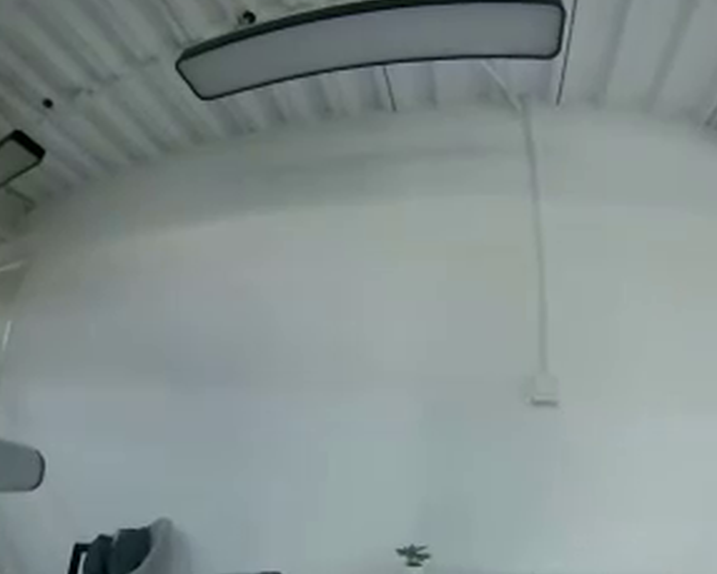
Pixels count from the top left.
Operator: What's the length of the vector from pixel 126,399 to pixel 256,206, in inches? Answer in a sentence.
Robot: The actual distance between pixel 126,399 and pixel 256,206 is close to 39.0 in.
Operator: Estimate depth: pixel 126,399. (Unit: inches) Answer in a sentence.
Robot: In this image, the depth of pixel 126,399 is roughly 58.0 in.
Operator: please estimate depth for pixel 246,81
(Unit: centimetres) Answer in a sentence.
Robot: Pixel 246,81 lies at roughly 123.6 cm from the camera.
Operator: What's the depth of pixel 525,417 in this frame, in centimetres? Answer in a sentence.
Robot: Pixel 525,417 is at a depth of 100.9 cm.
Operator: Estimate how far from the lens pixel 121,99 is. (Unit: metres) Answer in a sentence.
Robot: Seen from the camera, pixel 121,99 lies at a depth of 1.713 m.
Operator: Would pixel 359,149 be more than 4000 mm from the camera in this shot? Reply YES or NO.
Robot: NO.
